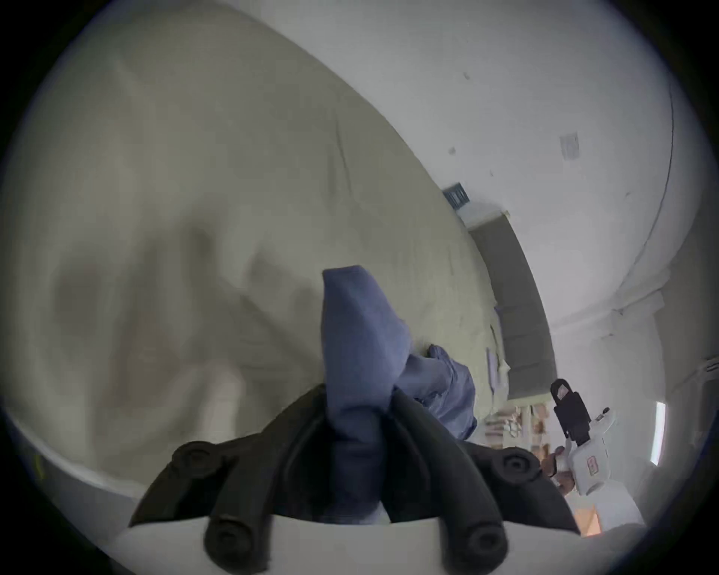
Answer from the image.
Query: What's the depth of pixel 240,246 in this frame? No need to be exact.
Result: 0.16m.
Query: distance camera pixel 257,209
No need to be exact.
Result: 0.18m.
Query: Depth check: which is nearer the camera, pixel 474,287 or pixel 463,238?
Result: Pixel 474,287.
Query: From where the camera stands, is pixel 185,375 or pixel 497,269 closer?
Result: Pixel 185,375.
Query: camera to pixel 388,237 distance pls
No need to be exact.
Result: 0.36m.
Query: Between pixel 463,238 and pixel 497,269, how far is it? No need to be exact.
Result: 0.35m.
